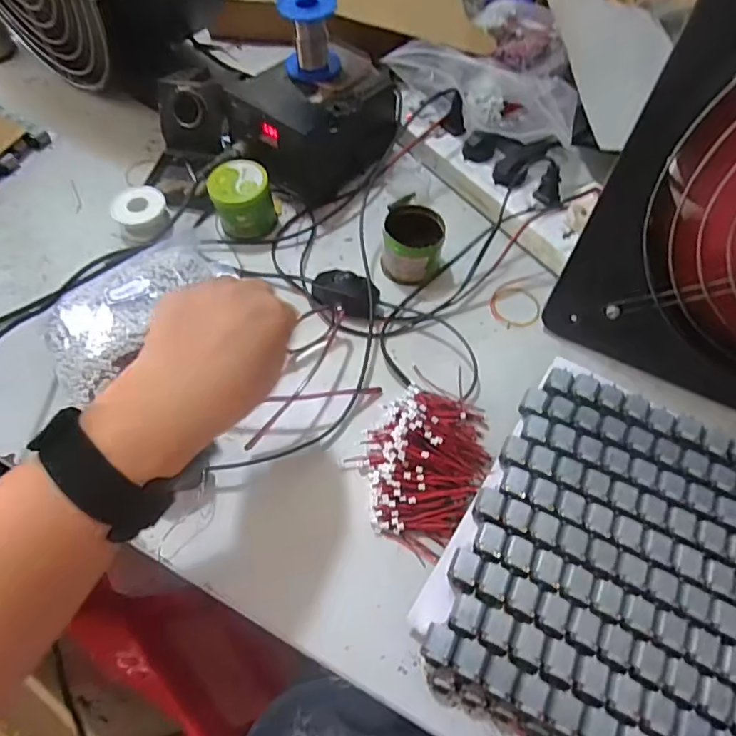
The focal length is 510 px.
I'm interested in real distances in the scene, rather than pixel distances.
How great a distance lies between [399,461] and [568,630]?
153 millimetres

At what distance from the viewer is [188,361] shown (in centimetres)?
25.5

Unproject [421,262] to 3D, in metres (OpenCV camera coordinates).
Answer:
(0.049, -0.097, 0.473)

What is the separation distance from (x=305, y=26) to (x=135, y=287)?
0.934 feet

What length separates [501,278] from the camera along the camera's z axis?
1.632ft

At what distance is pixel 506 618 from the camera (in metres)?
0.32

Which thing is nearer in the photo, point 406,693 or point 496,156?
point 406,693

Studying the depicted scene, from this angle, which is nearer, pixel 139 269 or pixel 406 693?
pixel 406 693

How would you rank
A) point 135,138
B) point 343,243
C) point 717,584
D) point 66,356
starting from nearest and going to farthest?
point 717,584 → point 66,356 → point 343,243 → point 135,138

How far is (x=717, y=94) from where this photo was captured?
0.951 feet

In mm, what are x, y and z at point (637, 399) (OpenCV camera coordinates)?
(209, 25, 399)

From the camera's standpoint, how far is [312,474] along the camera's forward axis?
1.331 feet

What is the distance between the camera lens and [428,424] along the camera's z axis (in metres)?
0.39

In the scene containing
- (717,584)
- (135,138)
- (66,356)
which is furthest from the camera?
(135,138)

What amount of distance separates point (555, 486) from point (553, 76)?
411 millimetres

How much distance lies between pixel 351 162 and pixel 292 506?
363 millimetres

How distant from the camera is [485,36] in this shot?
23.70 inches

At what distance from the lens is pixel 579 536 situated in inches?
13.65

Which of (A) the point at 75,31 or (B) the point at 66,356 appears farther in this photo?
(A) the point at 75,31

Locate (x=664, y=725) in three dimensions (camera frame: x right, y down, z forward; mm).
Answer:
(170, 205, 295)

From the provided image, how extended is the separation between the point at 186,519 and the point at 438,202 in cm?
39.5

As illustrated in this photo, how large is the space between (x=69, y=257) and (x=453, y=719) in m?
0.52

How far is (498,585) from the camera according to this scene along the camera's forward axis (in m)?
0.33
